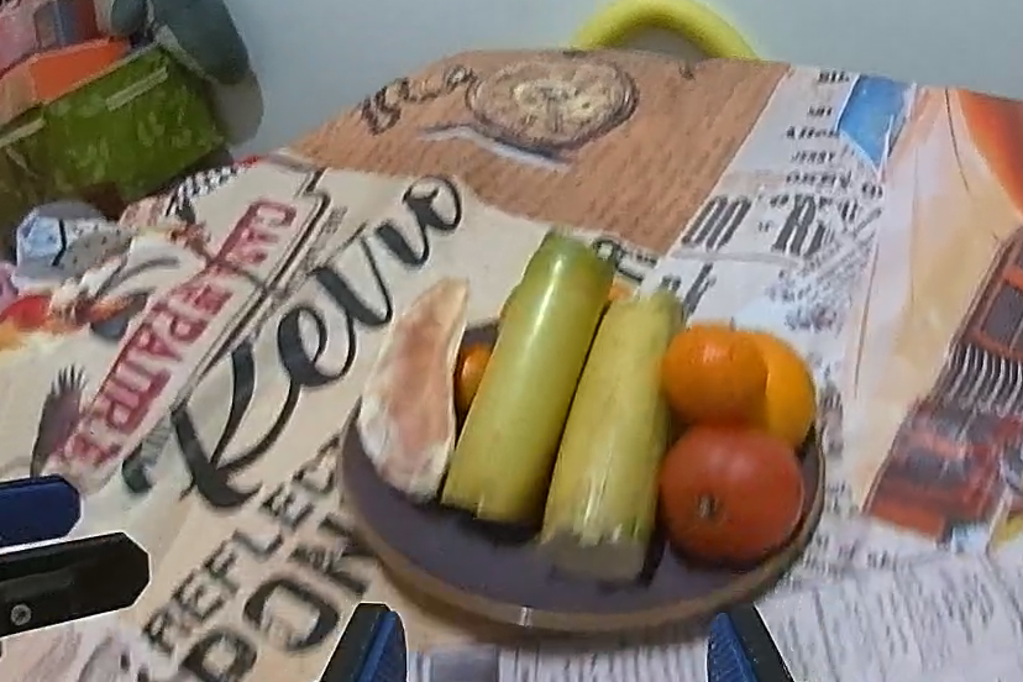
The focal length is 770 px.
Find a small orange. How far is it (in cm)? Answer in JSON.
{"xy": [713, 367], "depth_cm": 25.1}
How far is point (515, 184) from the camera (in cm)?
49.0
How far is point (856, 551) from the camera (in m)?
0.264
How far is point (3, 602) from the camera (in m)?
0.128
